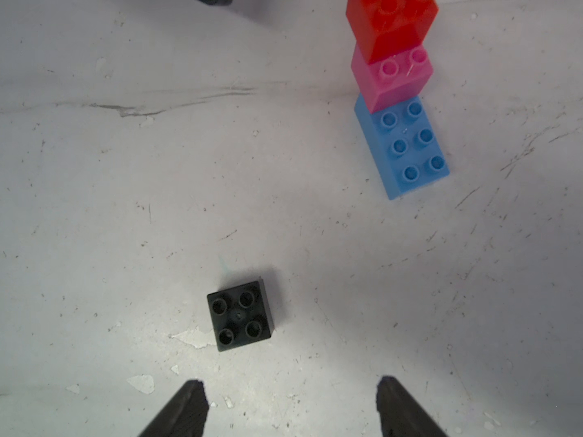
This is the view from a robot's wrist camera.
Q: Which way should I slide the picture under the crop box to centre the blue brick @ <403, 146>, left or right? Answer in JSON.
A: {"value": "left"}
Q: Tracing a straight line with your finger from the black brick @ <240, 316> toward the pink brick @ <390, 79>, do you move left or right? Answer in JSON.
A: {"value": "right"}
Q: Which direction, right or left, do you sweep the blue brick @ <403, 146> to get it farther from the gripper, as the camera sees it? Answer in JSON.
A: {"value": "right"}
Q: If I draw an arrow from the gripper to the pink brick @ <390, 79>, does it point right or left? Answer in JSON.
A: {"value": "right"}
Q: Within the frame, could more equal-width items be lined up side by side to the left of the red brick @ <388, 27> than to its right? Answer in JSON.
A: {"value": "yes"}
